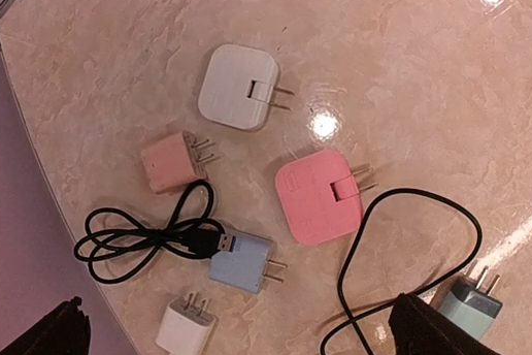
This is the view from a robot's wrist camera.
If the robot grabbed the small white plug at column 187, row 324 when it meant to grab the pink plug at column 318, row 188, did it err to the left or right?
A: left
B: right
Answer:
A
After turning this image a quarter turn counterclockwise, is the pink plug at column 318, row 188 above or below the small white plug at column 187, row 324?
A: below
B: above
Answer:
B
